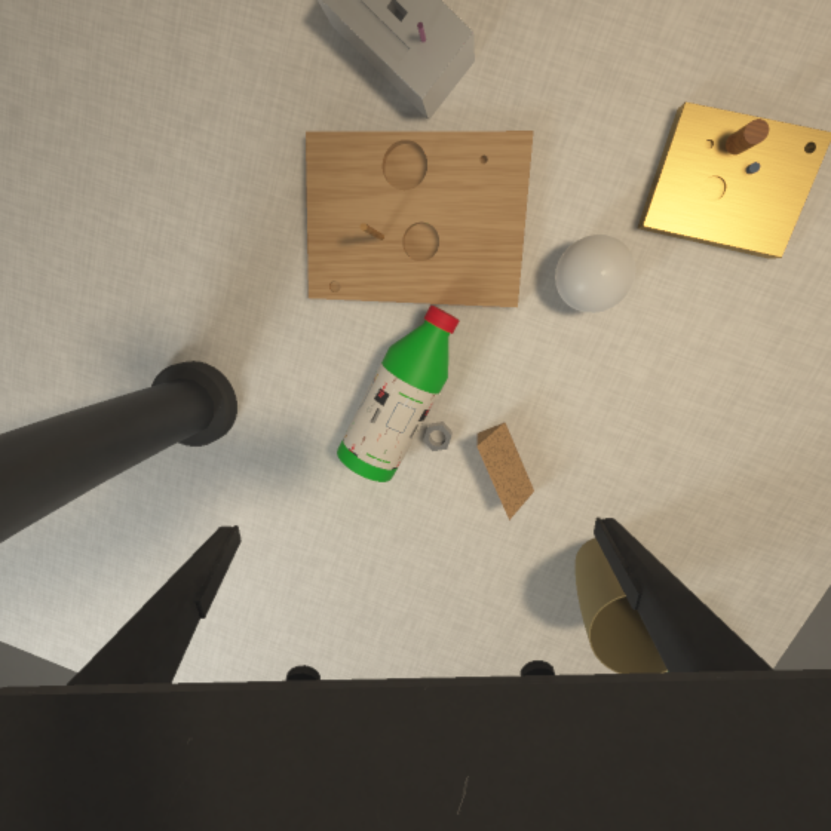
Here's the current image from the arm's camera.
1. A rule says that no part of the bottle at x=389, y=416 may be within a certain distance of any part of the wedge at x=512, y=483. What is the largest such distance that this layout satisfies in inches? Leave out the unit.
2.1
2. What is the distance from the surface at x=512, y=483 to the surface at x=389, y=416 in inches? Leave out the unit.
5.5
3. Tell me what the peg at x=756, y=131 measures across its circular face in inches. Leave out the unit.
0.7
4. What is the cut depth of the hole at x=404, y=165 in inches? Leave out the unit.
0.4
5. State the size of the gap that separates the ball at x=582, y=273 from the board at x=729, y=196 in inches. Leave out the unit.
1.0
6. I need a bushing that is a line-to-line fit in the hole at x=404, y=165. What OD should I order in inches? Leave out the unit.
1.6
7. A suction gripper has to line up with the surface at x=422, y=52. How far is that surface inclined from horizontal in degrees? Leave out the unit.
0
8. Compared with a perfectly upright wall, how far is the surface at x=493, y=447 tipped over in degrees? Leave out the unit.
33
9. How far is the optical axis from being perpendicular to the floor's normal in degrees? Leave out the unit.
74
